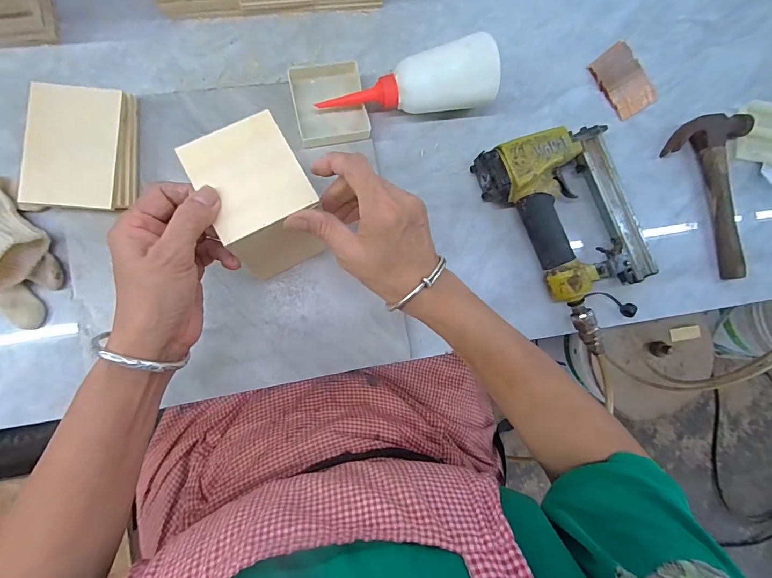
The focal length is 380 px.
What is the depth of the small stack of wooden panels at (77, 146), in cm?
34.9
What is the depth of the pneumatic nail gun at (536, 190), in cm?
40.2
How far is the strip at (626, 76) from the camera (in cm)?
44.5
